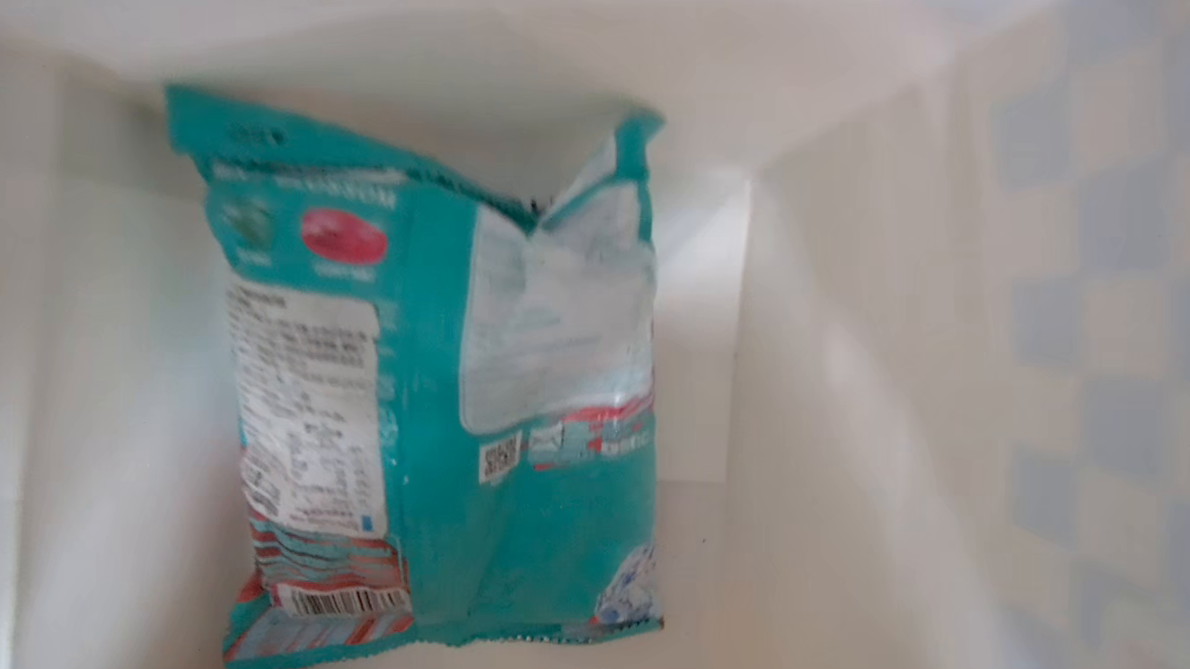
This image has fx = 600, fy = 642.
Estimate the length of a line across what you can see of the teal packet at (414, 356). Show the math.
Actual size ≈ 12.8 cm
Opposite edges: (414, 154), (414, 640)
Size in pixels = 640 − 154 = 486 px
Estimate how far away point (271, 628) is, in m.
0.175
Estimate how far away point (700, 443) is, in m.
0.190
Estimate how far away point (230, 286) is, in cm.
13.7
